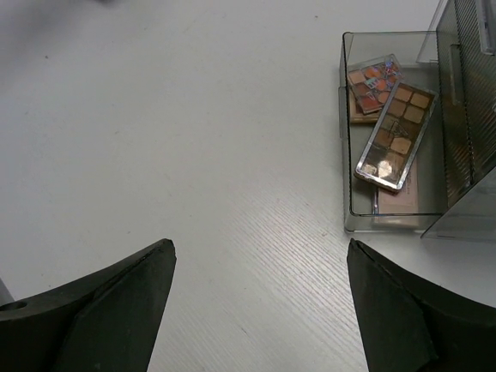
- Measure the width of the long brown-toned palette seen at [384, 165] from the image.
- 5.0 cm.
